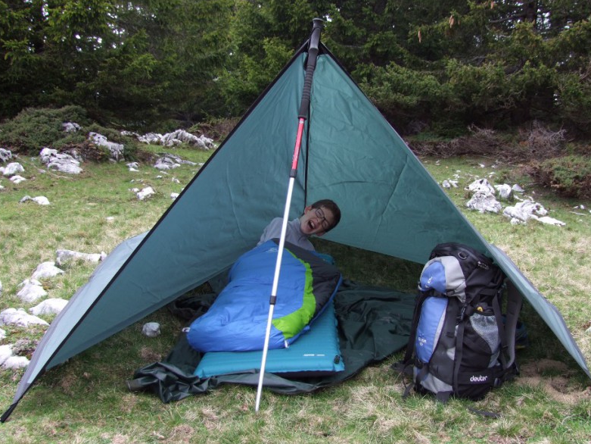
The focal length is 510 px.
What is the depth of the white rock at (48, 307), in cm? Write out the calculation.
Edges: (30, 307), (64, 307)
Actual size ≈ 25.9 cm
Size in pixels = 64 - 30 = 34 px
Depth = focal length · actual size / size in pixels = 510 · 25.9 / 34 = 388.5 cm
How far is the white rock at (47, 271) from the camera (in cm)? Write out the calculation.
Edges: (31, 277), (60, 268)
Actual size ≈ 28.3 cm
Size in pixels = √((60 - 31)² + (277 - 268)²) = 30 px
Depth = focal length · actual size / size in pixels = 510 · 28.3 / 30 = 481.1 cm
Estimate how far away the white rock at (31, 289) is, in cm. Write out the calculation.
Edges: (18, 298), (41, 284)
Actual size ≈ 22.5 cm
Size in pixels = √((41 - 18)² + (298 - 284)²) = 27 px
Depth = focal length · actual size / size in pixels = 510 · 22.5 / 27 = 425.0 cm
